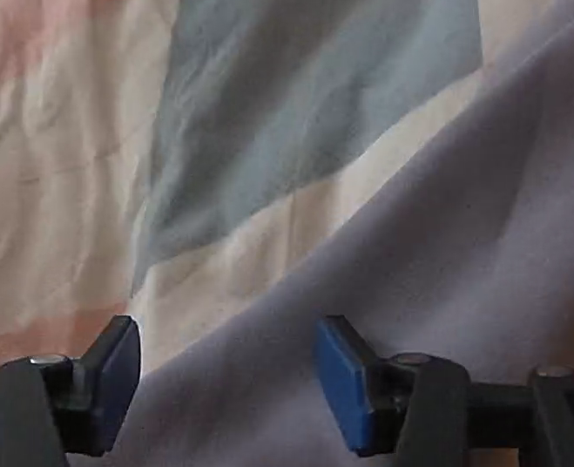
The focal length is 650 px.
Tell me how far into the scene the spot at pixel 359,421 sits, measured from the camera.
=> 10.5 cm, roughly.
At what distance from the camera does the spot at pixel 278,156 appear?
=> 20.8 cm from the camera.
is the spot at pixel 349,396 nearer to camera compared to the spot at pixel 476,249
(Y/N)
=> Y
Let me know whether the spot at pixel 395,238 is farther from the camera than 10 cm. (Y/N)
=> Y
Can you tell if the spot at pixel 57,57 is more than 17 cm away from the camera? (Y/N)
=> Y
